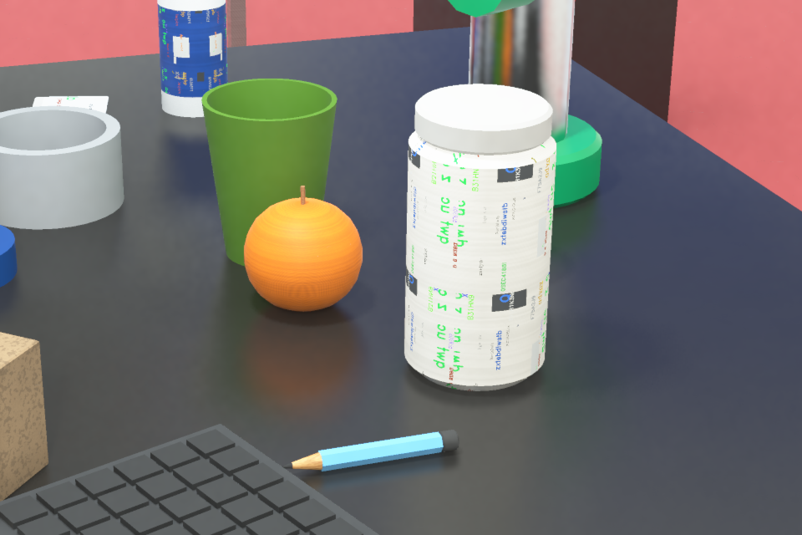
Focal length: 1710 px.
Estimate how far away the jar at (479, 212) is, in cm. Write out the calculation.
Physical size ≈ 15.3 cm
Edges: (473, 390), (484, 85)
Apparent size = sqrt((484 - 473)^2 + (390 - 85)^2) = 305 px
Distance = focal length * physical size / apparent size = 1710 * 15.3 / 305 = 85.8 cm
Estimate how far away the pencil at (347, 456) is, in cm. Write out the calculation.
Physical size ≈ 8.4 cm
Edges: (282, 467), (458, 438)
Apparent size = sqrt((458 - 282)^2 + (467 - 438)^2) = 178 px
Distance = focal length * physical size / apparent size = 1710 * 8.4 / 178 = 80.7 cm
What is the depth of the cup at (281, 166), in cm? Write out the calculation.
Physical size ≈ 6.7 cm
Edges: (213, 177), (328, 159)
Apparent size = sqrt((328 - 213)^2 + (177 - 159)^2) = 116 px
Distance = focal length * physical size / apparent size = 1710 * 6.7 / 116 = 98.8 cm
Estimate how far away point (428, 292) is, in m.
0.85
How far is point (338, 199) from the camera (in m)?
1.10
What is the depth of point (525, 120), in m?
0.81
